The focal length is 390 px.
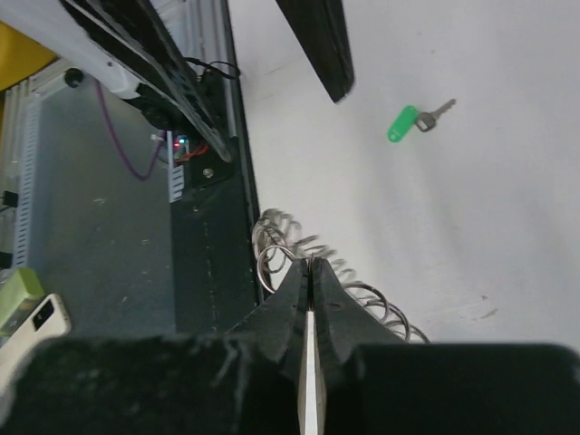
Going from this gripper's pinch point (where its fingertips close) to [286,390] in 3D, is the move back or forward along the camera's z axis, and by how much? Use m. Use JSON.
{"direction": "back", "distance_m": 0.102}

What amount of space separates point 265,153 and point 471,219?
0.943 ft

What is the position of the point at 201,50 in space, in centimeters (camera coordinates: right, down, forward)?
(-14.9, -28.3, 67.3)

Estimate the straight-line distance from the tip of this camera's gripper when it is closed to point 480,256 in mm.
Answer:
309

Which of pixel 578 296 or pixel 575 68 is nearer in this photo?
pixel 578 296

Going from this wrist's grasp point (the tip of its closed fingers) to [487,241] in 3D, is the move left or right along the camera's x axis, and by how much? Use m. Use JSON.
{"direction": "right", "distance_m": 0.197}

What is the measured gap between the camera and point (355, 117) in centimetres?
50.6

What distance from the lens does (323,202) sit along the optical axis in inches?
19.41

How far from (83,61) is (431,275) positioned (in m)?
0.458

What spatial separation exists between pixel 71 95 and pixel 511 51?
80.2 centimetres

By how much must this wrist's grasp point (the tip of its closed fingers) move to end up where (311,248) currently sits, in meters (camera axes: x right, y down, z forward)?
(0.018, 0.019, 0.332)

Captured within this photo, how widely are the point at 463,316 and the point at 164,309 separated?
395mm

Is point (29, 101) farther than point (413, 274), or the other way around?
point (29, 101)

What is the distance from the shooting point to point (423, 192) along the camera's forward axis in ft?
1.438

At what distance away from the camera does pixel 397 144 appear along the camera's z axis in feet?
1.540

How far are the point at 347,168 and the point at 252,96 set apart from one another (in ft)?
0.677

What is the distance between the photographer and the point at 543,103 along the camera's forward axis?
404 mm

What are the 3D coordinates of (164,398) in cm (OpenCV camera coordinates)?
(-1.0, 1.4, 3.1)

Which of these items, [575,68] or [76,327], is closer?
[575,68]

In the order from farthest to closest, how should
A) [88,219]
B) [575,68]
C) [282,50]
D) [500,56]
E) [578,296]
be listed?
[88,219] > [282,50] > [500,56] > [575,68] > [578,296]

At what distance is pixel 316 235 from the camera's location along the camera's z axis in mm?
484

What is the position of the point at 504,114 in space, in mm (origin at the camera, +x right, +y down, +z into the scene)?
(239, -115, 421)

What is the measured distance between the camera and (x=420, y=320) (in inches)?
15.86

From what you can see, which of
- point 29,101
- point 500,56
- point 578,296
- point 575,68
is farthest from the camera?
point 29,101

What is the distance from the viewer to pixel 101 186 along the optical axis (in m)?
0.699

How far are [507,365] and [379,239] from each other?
42.5 cm

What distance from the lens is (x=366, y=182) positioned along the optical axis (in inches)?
18.65
